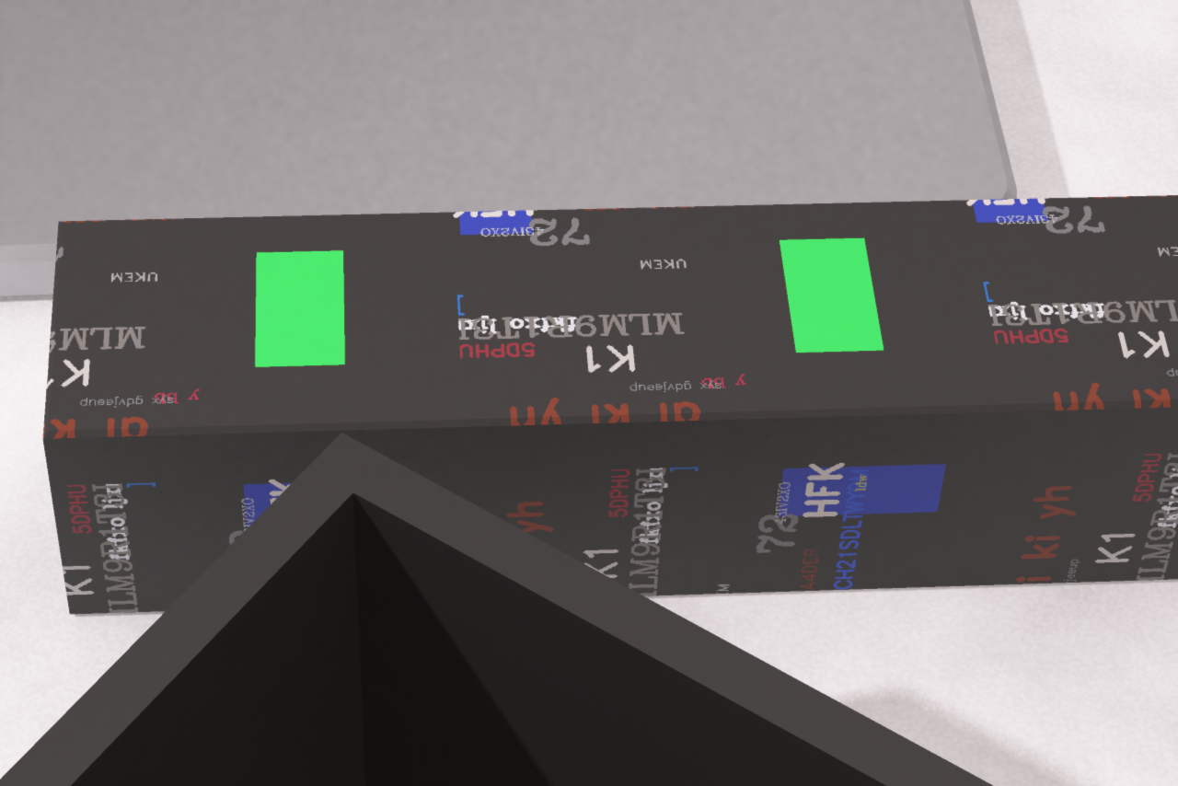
Guess how far pixel [961, 496] is from the lens. Give it in meters.
Answer: Looking through the camera, pixel [961, 496] is about 0.470 metres away.
i need the depth for pixel [768, 660]
Give it in meters.
Answer: Along the camera's viewing axis, pixel [768, 660] is 0.476 metres out.
From the camera's point of view, is pixel [733, 631] more than 0.2 metres away? True or false?
Answer: True
I want to know how far pixel [85, 650] is from the camera. Give it in meters.
Answer: Relative to the camera, pixel [85, 650] sits at a depth of 0.473 metres.
